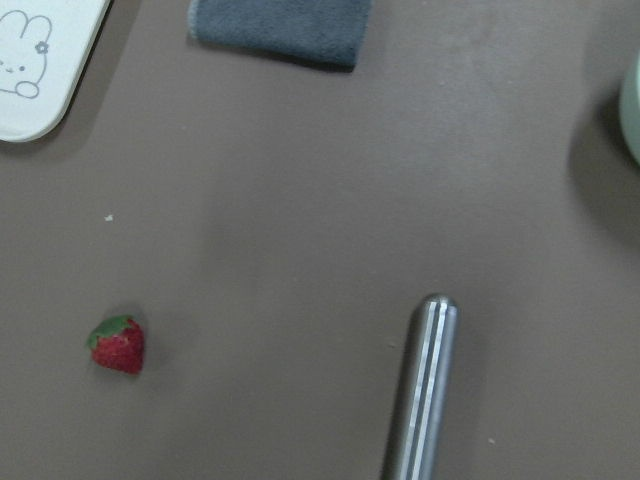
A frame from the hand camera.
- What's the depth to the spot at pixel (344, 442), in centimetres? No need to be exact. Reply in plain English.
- It's 28 centimetres away.
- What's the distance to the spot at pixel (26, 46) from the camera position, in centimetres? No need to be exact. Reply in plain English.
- Around 33 centimetres.
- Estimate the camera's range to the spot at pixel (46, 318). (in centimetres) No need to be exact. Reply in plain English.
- Roughly 30 centimetres.
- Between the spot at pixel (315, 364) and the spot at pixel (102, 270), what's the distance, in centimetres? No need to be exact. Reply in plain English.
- I'd say 15 centimetres.
